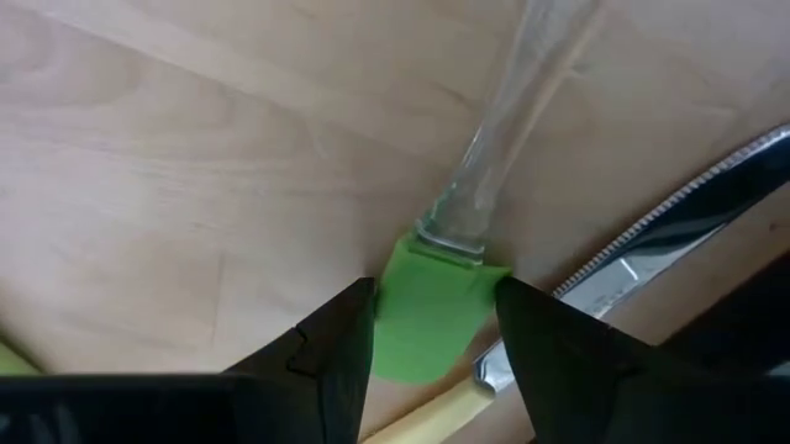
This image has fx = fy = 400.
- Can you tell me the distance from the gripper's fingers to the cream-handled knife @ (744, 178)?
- That's about 7.0 centimeters.
